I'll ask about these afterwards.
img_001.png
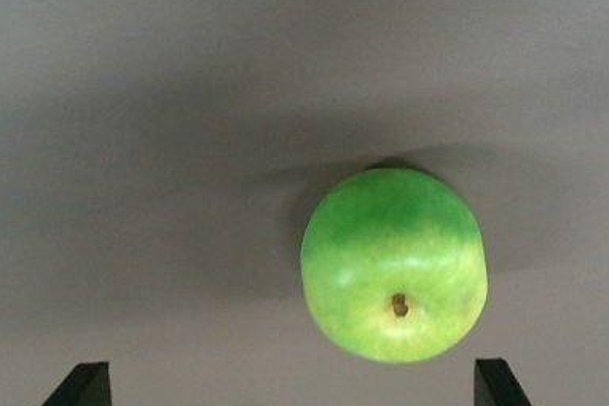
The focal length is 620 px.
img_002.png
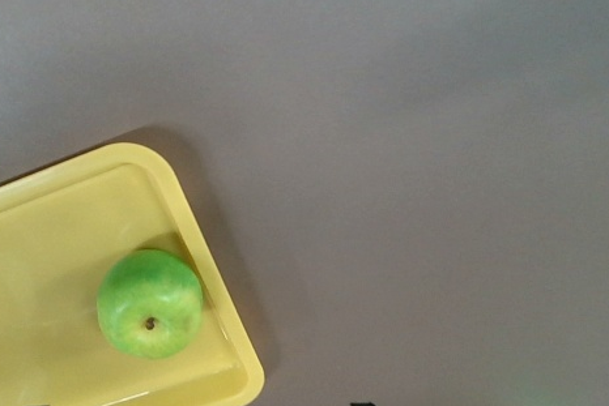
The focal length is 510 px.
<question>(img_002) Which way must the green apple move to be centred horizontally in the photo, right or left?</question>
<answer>right</answer>
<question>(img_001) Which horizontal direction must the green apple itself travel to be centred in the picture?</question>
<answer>left</answer>
